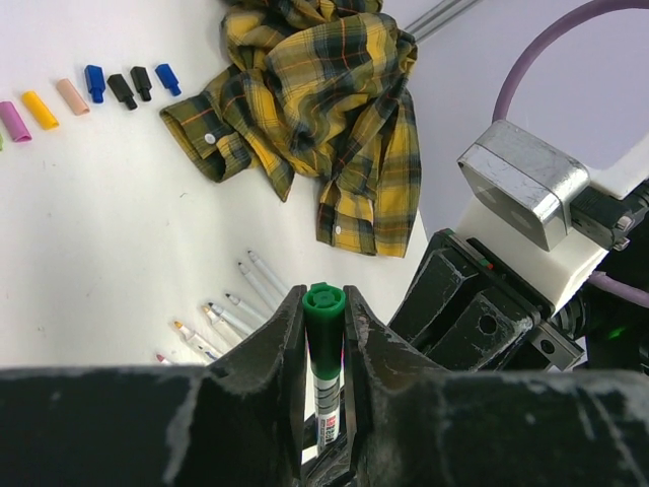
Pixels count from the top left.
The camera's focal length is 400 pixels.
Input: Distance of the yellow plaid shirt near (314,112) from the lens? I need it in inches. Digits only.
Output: 20.1
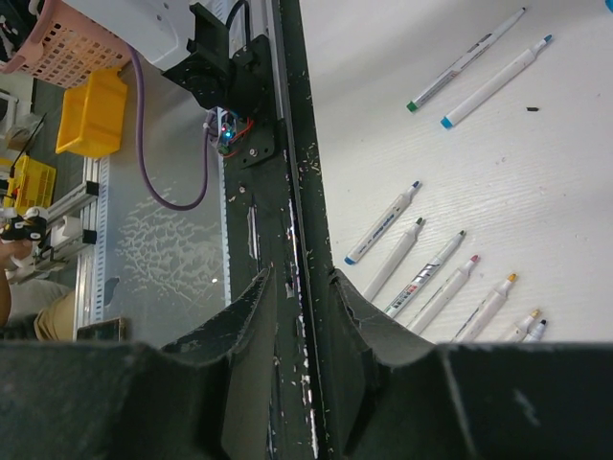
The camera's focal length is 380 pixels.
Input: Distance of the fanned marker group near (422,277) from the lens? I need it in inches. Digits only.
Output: 13.9
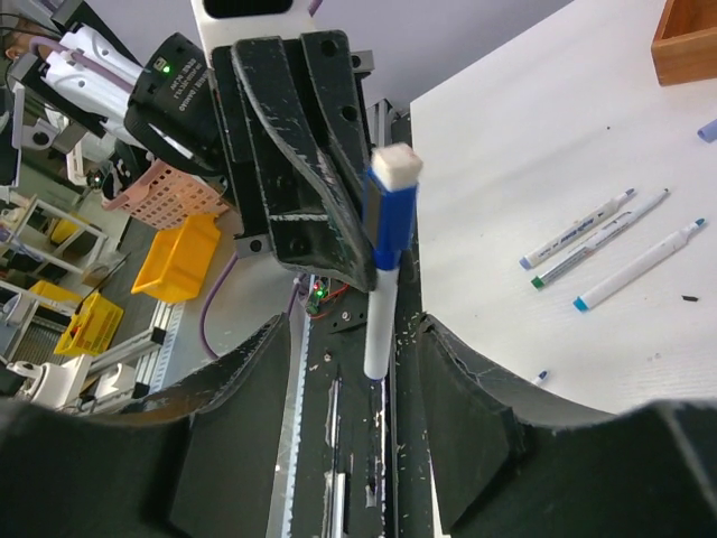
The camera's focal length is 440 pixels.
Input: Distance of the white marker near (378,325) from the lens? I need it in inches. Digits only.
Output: 6.3
